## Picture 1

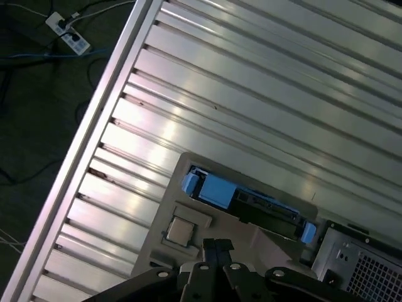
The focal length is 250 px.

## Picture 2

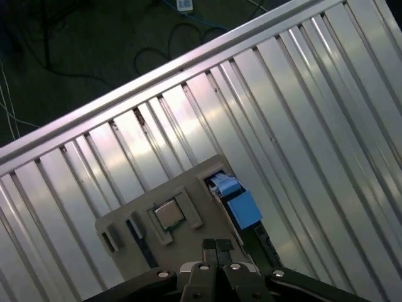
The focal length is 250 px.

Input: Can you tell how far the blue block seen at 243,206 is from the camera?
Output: The camera is 207 mm from the blue block seen at 243,206.
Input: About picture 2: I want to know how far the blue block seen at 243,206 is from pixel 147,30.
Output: Straight line: 1214 mm.
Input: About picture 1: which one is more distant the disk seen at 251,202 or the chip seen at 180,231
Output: That would be the chip.
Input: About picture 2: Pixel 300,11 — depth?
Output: It's roughly 379 mm from the lens.
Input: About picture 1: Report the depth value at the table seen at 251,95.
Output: I'd say 374 mm.
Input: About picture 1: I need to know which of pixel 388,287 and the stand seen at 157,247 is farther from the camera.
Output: The stand seen at 157,247 is the farther one.
